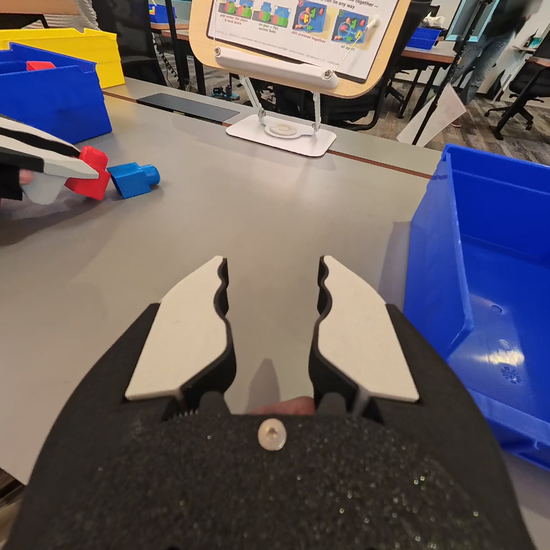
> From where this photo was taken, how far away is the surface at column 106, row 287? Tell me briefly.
In camera coordinates, the surface at column 106, row 287 has a depth of 22.7 cm.
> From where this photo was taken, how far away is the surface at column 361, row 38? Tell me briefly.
In camera coordinates, the surface at column 361, row 38 has a depth of 34.0 cm.
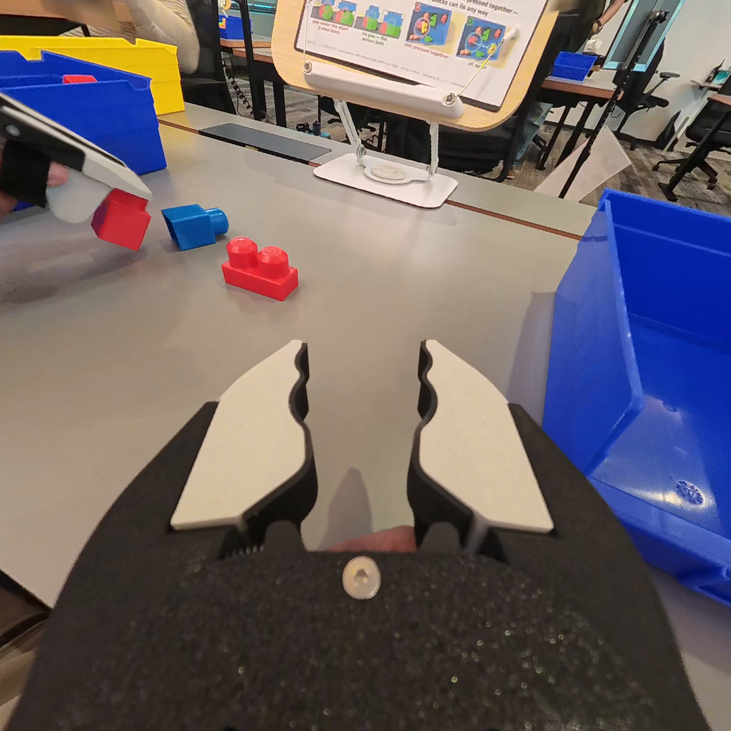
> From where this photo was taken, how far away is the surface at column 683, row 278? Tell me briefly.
In camera coordinates, the surface at column 683, row 278 has a depth of 29.4 cm.
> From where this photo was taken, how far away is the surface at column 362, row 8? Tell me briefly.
In camera coordinates, the surface at column 362, row 8 has a depth of 37.4 cm.
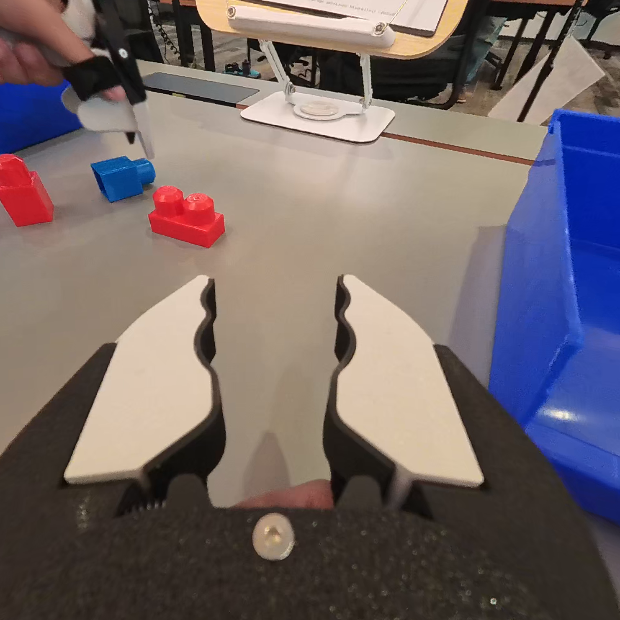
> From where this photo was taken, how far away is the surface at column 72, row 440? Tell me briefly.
In camera coordinates, the surface at column 72, row 440 has a depth of 6.2 cm.
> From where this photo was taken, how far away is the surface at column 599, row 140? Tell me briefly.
In camera coordinates, the surface at column 599, row 140 has a depth of 30.2 cm.
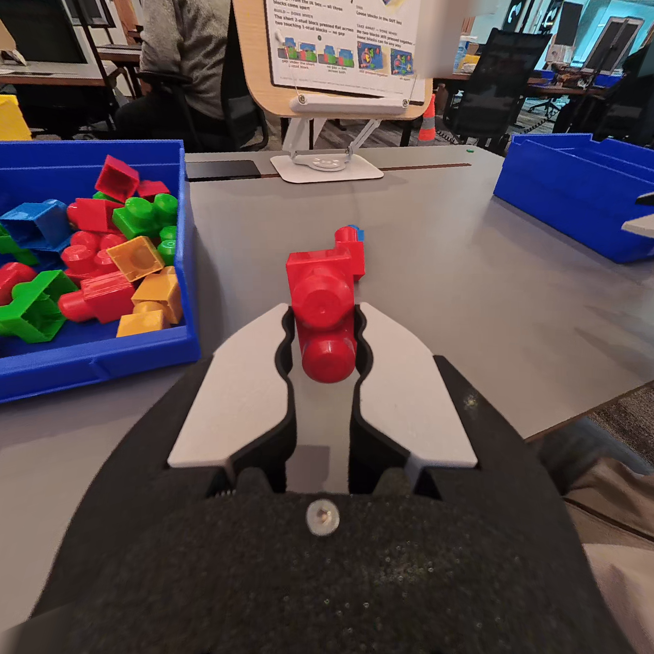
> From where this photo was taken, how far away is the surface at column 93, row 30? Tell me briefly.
In camera coordinates, the surface at column 93, row 30 has a depth of 255.7 cm.
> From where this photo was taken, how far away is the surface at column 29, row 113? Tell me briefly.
In camera coordinates, the surface at column 29, row 113 has a depth of 178.2 cm.
